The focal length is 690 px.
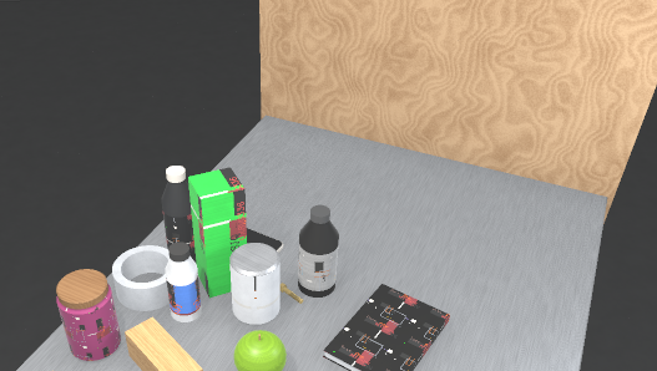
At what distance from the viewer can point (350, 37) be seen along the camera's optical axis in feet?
4.561

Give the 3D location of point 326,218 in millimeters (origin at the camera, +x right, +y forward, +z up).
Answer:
(-4, 1028, -49)

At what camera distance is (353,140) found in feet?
4.914

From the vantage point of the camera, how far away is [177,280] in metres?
0.987

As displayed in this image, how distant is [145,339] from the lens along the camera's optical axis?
0.939 m

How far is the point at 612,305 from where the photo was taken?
214.2 centimetres

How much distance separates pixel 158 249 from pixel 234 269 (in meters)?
0.182

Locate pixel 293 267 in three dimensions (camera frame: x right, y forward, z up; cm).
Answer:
(-5.9, 115.5, -13.8)

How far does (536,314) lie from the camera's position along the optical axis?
3.585 ft

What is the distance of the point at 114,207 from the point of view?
242.6 cm

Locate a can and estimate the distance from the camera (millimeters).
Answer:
[254, 283], 986 millimeters

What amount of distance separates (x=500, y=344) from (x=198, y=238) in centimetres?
48.4

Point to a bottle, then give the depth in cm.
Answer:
[177, 209], 107.2 cm

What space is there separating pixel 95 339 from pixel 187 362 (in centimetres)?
14.2

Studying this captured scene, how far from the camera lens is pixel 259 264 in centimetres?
99.3
